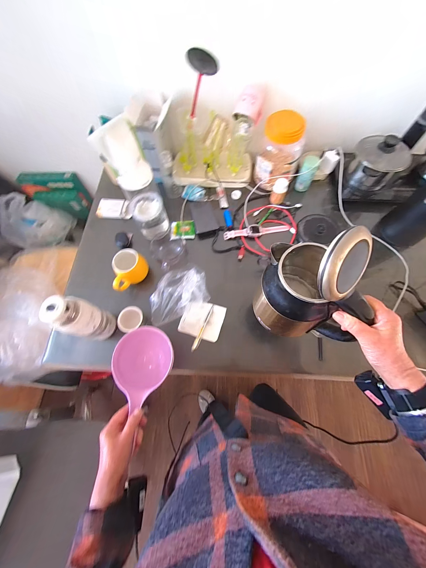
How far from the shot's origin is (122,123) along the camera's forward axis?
0.55 m

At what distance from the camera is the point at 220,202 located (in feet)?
2.55

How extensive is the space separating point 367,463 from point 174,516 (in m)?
1.33

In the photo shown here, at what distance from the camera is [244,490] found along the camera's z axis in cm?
20.1

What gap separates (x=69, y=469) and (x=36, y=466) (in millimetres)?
122

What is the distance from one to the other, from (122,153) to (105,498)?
0.76 m

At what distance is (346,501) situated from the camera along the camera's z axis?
0.18 metres

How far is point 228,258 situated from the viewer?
0.70m

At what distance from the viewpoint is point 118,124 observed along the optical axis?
0.54m

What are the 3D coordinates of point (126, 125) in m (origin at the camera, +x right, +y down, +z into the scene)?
(-0.231, -0.426, 0.555)

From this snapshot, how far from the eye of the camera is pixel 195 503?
0.21m

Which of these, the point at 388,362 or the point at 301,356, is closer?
the point at 388,362

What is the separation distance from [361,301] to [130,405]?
0.48 metres

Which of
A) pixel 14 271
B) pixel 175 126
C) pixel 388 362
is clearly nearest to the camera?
pixel 388 362

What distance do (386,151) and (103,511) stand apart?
111.1 cm

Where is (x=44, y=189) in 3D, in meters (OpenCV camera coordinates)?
(-0.823, -0.461, 1.012)

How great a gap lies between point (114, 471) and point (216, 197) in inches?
31.14

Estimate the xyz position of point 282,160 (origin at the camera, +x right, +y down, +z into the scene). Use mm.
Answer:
(256, -456, 763)

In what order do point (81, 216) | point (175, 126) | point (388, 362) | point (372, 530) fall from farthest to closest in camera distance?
point (81, 216), point (175, 126), point (388, 362), point (372, 530)

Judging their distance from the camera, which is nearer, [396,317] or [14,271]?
[396,317]

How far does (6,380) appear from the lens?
690mm

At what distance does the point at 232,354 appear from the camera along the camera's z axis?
0.62 meters

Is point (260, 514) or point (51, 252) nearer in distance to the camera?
point (260, 514)
